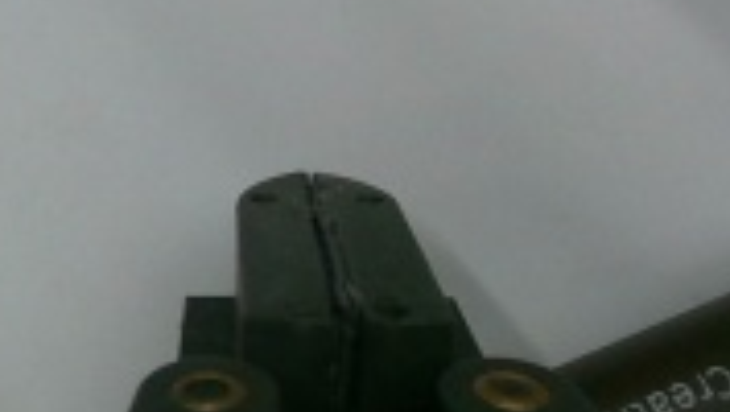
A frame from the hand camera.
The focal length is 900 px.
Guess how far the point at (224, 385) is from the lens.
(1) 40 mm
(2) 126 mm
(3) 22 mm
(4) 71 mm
4
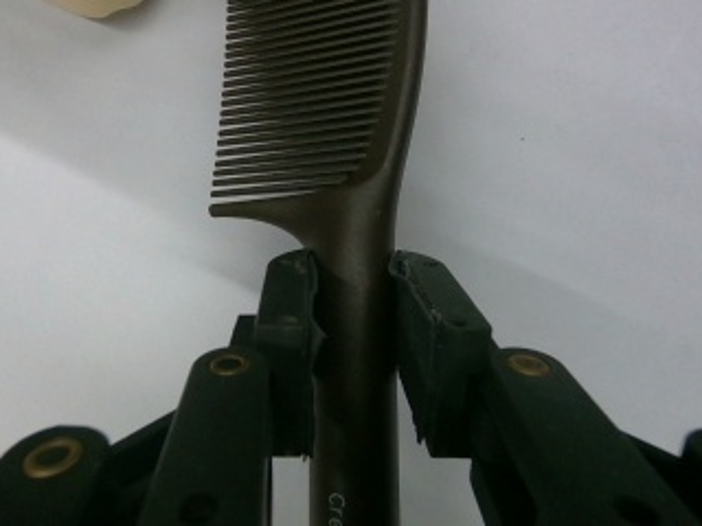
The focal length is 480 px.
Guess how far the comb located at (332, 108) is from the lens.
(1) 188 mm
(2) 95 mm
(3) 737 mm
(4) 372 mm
2
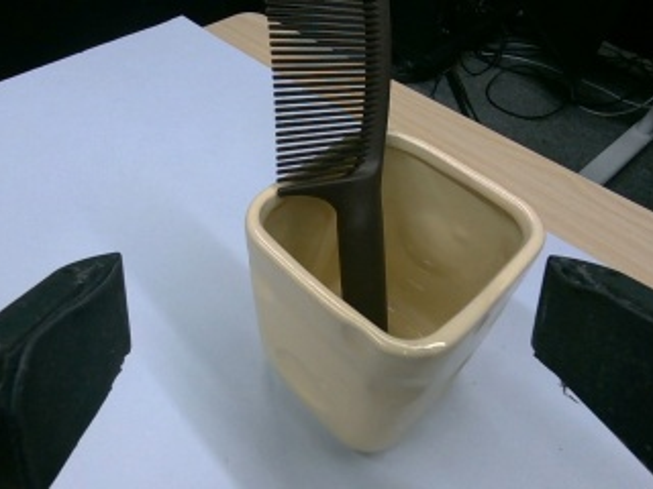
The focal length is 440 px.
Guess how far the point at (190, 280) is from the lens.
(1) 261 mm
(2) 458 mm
1
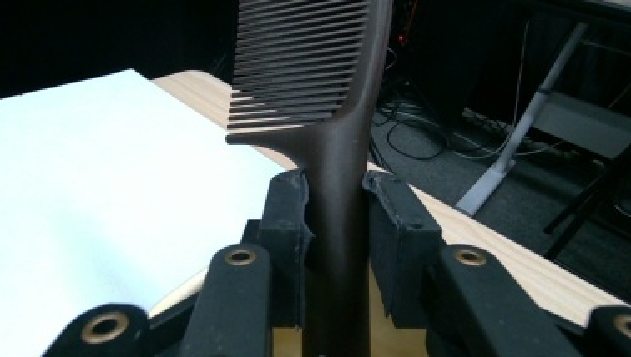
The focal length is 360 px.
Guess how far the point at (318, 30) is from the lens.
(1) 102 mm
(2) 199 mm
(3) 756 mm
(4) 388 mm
1
